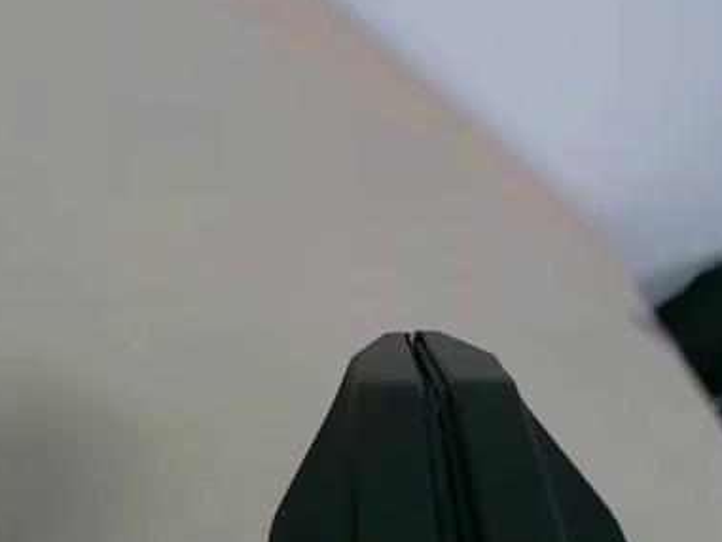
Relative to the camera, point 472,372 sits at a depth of 3 inches.
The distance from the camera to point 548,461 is 3 inches.
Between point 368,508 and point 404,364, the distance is 1 inch.
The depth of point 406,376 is 3 inches.
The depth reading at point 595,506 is 3 inches.
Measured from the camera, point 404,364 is 3 inches away.
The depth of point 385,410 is 3 inches.
